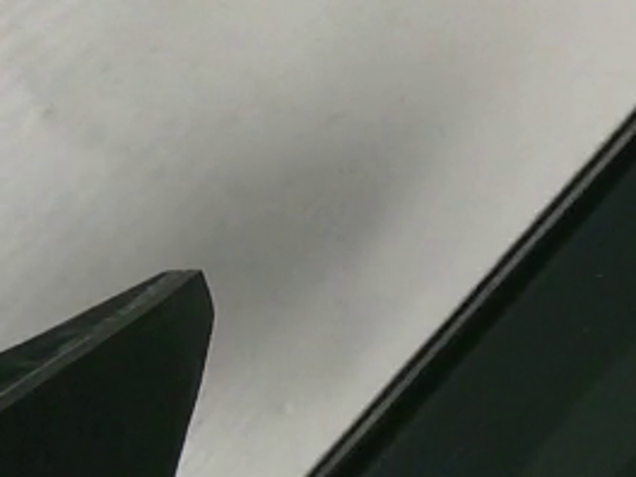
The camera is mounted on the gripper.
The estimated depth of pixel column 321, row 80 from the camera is 244 millimeters.
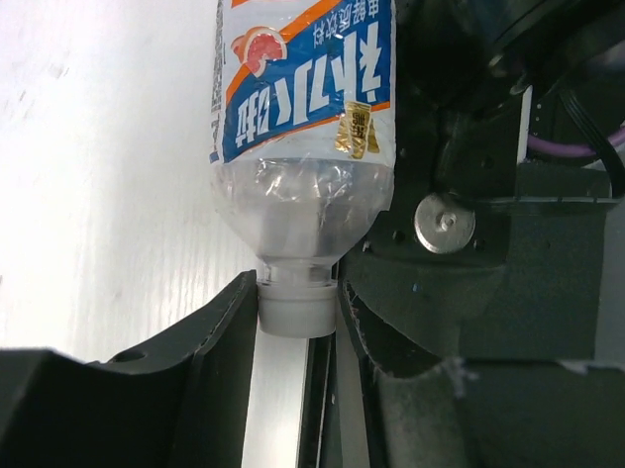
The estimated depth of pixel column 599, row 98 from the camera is 197 millimeters.
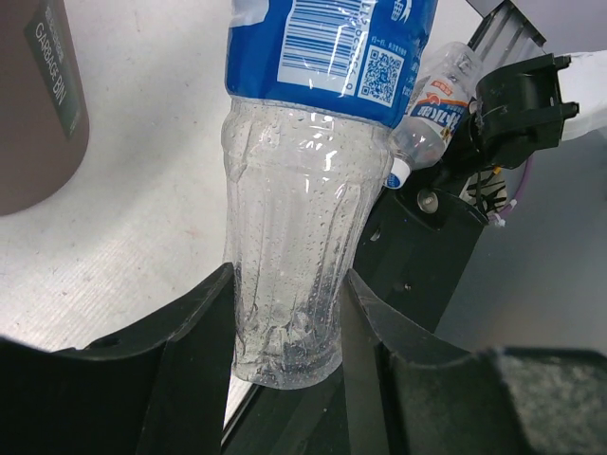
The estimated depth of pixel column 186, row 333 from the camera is 82 millimeters.
